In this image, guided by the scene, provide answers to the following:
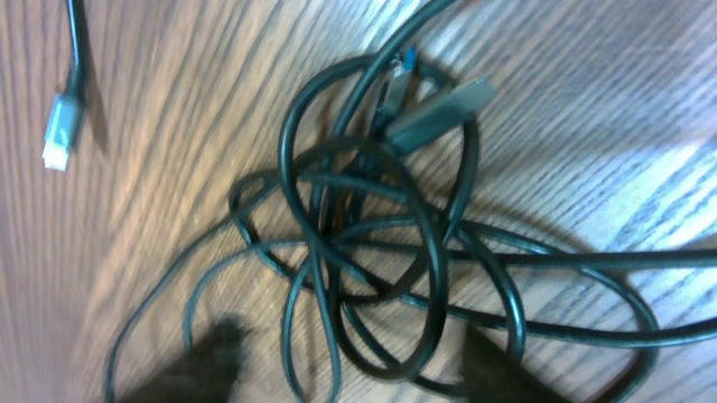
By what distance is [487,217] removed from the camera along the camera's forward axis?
130 mm

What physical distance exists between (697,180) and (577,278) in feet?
0.15

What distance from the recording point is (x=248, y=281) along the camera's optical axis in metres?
0.18

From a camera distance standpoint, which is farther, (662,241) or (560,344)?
(560,344)

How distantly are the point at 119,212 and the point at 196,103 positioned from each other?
0.08m

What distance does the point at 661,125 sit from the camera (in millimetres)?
104

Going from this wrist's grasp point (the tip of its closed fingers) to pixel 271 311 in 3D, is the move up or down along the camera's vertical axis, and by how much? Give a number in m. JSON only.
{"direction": "down", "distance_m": 0.022}

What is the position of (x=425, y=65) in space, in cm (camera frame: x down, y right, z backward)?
(-4.2, 2.2, -11.3)

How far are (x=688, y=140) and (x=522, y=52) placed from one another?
53 mm

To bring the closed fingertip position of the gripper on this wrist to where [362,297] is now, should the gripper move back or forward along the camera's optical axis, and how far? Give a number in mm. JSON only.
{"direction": "forward", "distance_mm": 51}

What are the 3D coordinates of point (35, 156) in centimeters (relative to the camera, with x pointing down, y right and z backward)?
(-2.3, -17.0, -19.1)

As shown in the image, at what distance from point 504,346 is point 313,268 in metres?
0.08

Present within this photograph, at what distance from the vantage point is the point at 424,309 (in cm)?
14.4

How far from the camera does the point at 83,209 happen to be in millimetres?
196

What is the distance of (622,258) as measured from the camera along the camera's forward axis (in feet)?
0.39

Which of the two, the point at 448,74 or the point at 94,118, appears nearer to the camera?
the point at 448,74

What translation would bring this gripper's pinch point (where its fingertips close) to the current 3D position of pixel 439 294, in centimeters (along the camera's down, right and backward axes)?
(-0.8, 2.4, -0.6)

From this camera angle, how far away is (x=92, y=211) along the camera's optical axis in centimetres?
19.4

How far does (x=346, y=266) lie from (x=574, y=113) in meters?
0.09

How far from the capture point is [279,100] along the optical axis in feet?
0.45

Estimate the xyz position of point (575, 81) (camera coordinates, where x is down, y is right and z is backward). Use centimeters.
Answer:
(-3.5, 6.4, -10.6)

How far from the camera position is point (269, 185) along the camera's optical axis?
148 millimetres

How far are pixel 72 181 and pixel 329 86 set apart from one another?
6.15 inches

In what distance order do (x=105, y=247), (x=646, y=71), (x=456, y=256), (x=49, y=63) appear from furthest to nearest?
(x=105, y=247) > (x=49, y=63) > (x=456, y=256) > (x=646, y=71)

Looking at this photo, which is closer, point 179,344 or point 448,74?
point 448,74

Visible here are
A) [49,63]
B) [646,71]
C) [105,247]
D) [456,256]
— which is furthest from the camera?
[105,247]

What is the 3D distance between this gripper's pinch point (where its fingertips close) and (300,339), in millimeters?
101
